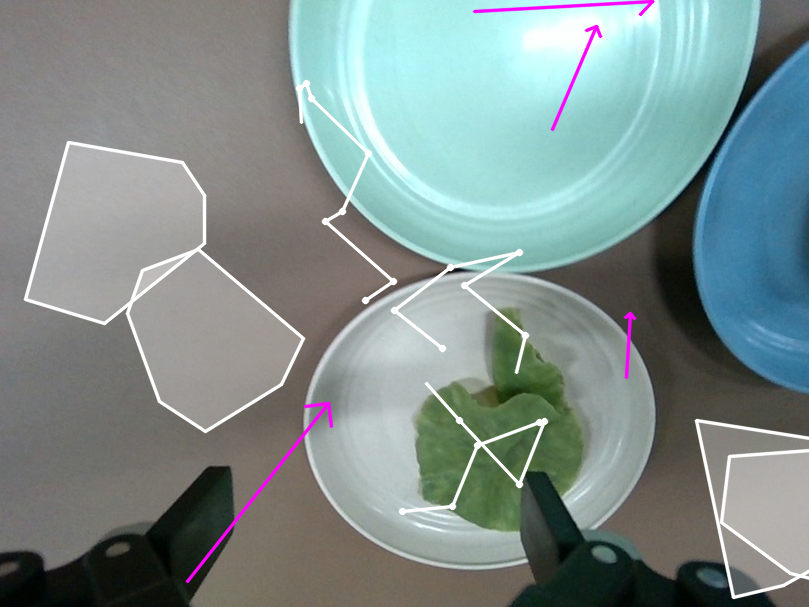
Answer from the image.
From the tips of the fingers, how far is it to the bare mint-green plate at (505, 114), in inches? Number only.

7.2

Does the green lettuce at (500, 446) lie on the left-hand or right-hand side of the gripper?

right

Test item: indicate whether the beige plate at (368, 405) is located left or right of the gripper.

left

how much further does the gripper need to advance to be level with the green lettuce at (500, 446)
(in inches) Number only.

4.7

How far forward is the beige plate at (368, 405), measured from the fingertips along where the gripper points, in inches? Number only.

5.2

